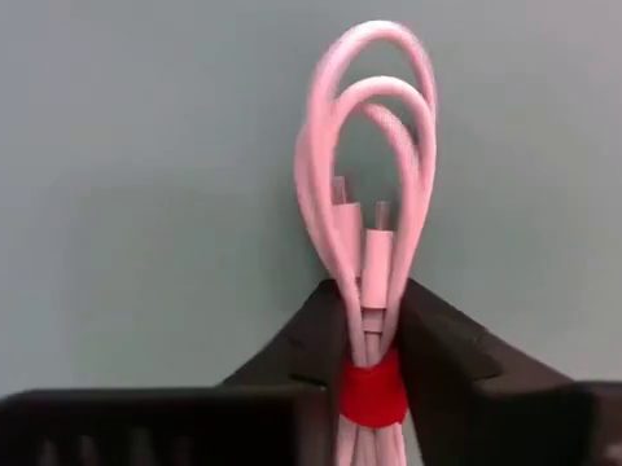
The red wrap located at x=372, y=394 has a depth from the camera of 3.6 inches.
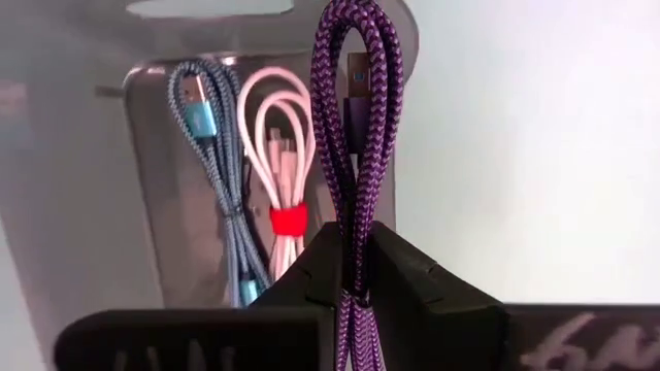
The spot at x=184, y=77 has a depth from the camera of 6.6 inches.
